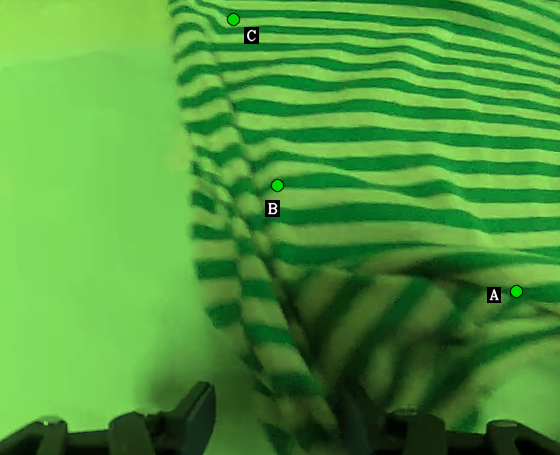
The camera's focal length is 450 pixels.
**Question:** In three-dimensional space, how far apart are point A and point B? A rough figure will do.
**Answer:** 12 centimetres.

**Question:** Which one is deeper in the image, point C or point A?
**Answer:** Point C.

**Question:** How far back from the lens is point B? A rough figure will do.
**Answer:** 21 centimetres.

